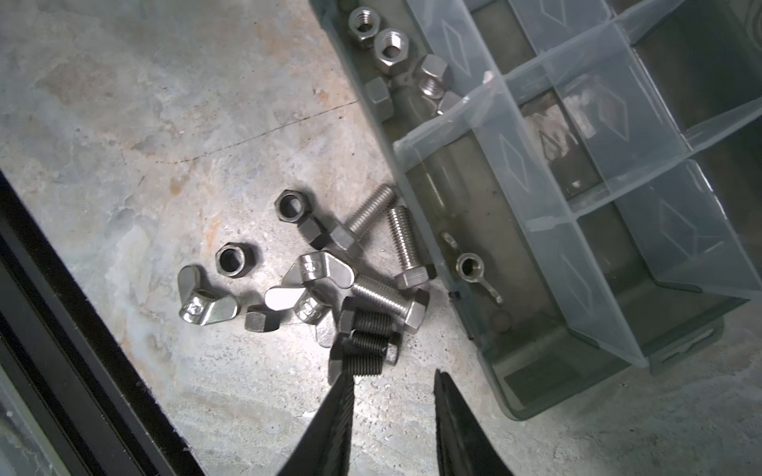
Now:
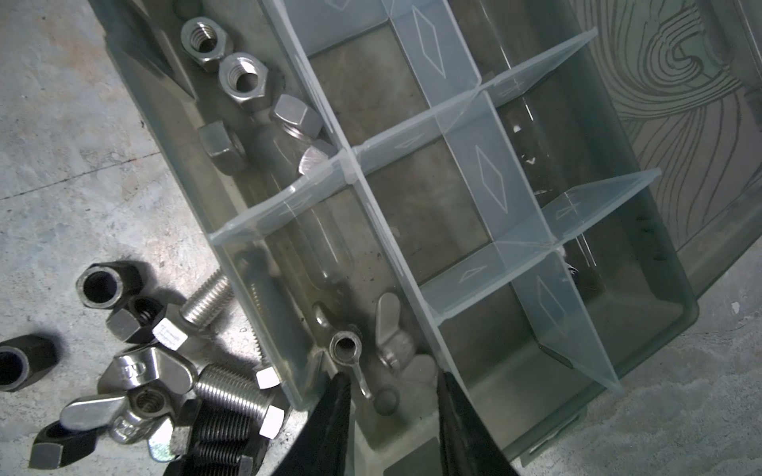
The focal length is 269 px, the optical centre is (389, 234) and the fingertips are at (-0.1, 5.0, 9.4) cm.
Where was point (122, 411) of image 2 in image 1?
[304, 296]
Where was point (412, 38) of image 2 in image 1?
[530, 3]
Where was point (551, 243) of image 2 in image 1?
[685, 153]
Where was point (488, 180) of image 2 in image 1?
[606, 114]
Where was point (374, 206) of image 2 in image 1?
[517, 130]
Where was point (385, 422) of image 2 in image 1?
[502, 338]
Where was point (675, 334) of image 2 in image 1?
out of view
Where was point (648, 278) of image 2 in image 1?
out of view
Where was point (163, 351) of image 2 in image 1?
[332, 255]
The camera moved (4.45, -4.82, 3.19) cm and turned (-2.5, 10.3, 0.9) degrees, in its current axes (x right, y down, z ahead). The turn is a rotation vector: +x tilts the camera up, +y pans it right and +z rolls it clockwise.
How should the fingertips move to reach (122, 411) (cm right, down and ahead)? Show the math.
Match in image 1: (304, 296)
Lens distortion: small
Without the rotation = (304, 296) rotated by (2.5, -10.3, -0.9) degrees = (249, 290)
Shift in x = 249 - 122 = 127 px
Pixels from centre = 249 - 389 = -140 px
Depth = (focal length × move right - pixels from centre × move ahead) / shift = (269 × 4.45 - (-140) × 3.19) / 127 = (1197.05 - (-446.6)) / 127 = 1643.65 / 127 = 12.9 cm
Right of the camera ≈ -12.9 cm
Down from the camera ≈ 7.9 cm
Offset = (right, down, depth) - fingertips = (-12.9, 7.9, 12.9) - (-0.1, 5.0, 9.4) = (-12.8, 2.9, 3.5) cm
If I closed now, would that point be between the fingertips? no
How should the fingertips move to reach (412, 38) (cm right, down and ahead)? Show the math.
Match in image 1: (530, 3)
Lens distortion: small
Without the rotation = (530, 3) rotated by (2.5, -10.3, -0.9) degrees = (474, -2)
Shift in x = 474 - 412 = 62 px
Pixels from centre = 474 - 389 = 85 px
Depth = (focal length × move right - pixels from centre × move ahead) / shift = (269 × 4.45 - 85 × 3.19) / 62 = (1197.05 - 271.15) / 62 = 925.9 / 62 = 14.9 cm
Right of the camera ≈ 1.3 cm
Down from the camera ≈ -10.2 cm
Offset = (right, down, depth) - fingertips = (1.3, -10.2, 14.9) - (-0.1, 5.0, 9.4) = (1.4, -15.2, 5.5) cm
If I closed now, would that point be between the fingertips? no
